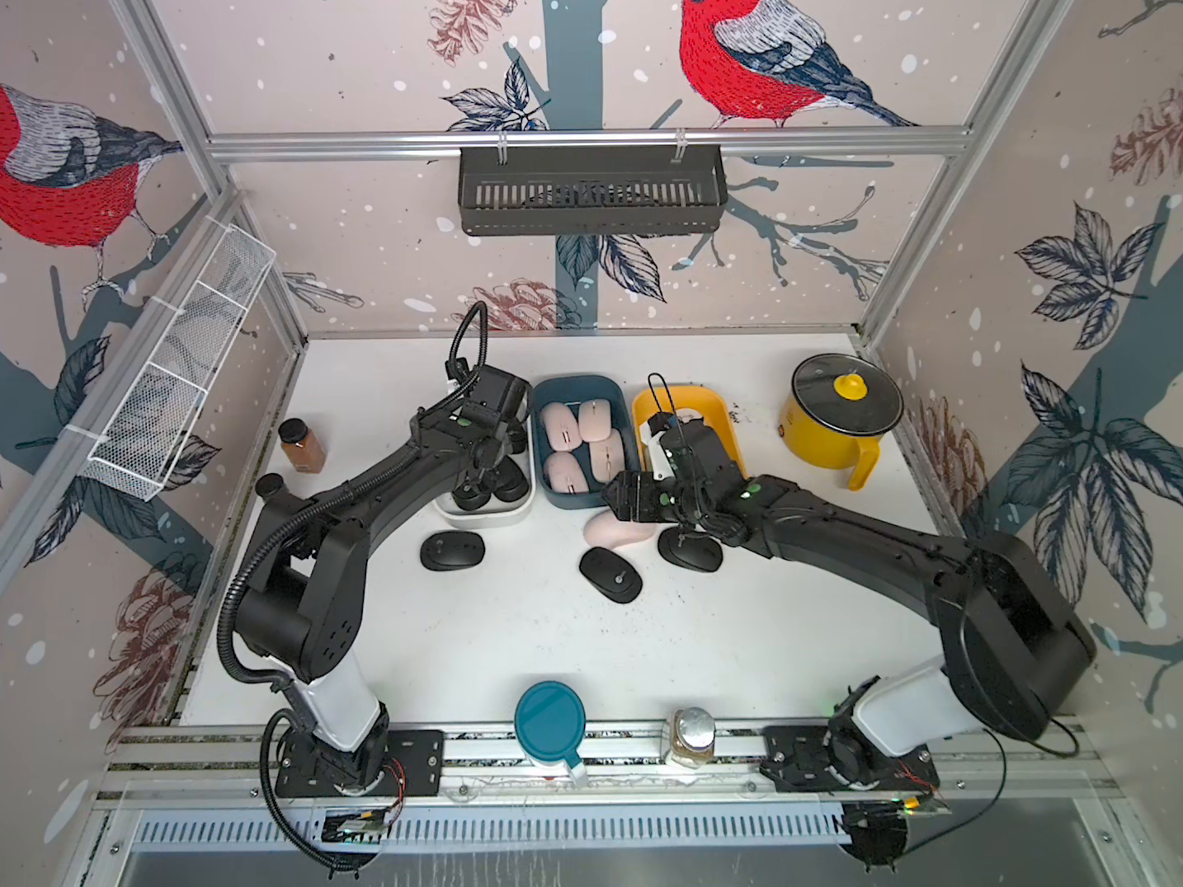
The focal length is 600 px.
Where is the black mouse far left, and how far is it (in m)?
(440, 550), 0.904 m
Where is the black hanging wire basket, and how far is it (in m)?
(563, 190), 1.069 m
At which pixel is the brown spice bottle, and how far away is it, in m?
(306, 450), 0.978 m
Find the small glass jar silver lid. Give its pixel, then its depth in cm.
(694, 729), 67.2 cm
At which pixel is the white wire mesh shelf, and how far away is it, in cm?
(138, 451), 73.3 cm
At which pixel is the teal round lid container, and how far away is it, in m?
(550, 715), 0.715 m
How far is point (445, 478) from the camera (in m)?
0.62
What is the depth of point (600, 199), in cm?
106.9
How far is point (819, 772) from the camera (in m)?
0.74
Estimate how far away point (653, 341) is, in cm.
124.8
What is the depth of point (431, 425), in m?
0.66
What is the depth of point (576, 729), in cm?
70.2
